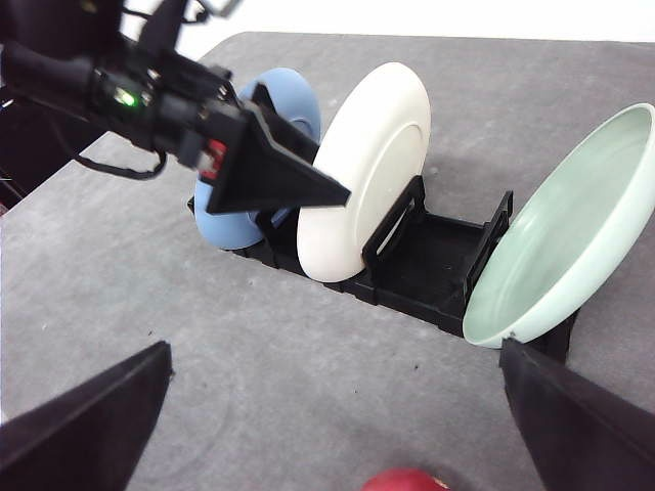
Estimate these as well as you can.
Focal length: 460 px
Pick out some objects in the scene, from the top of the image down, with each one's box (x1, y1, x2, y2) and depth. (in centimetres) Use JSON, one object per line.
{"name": "white plate", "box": [297, 62, 431, 282], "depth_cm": 34.4}
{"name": "blue plate", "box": [194, 68, 320, 250], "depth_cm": 44.9}
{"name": "white plate", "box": [464, 103, 655, 348], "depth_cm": 35.8}

